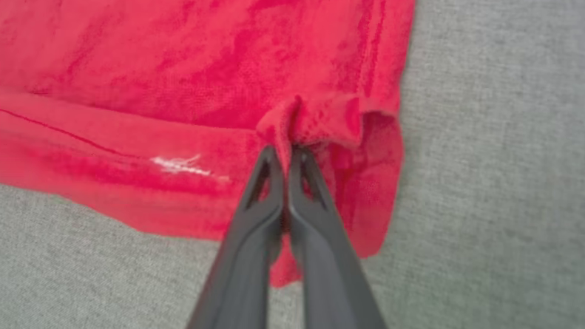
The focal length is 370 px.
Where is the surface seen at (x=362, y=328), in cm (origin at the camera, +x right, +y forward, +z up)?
(1.1, 5.9, -2.6)

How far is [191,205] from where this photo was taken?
154 millimetres

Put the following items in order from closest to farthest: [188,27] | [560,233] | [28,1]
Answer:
[560,233], [188,27], [28,1]

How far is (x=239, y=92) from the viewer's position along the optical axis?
0.16 metres

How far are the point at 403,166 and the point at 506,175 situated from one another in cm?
3.4

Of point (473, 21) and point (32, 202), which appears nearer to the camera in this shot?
point (473, 21)

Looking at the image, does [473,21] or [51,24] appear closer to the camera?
[473,21]

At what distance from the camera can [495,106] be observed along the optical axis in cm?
13.3

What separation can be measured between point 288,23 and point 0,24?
192 millimetres

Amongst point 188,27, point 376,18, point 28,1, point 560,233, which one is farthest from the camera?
point 28,1

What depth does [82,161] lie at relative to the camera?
0.17 metres

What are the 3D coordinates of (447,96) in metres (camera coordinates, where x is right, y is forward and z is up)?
(0.059, 0.137, 0.026)

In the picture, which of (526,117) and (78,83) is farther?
(78,83)

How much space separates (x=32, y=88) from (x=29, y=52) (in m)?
0.03

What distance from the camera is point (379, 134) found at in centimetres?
13.8

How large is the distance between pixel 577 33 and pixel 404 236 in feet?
0.33

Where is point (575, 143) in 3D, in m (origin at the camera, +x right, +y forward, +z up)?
(0.097, 0.125, 0.007)

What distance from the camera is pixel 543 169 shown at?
0.12m

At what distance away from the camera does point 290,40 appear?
157 mm

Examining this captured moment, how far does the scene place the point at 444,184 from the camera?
13.2cm

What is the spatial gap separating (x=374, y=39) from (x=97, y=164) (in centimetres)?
13.7

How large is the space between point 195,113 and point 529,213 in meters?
0.14

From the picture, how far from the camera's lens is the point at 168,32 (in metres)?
0.17
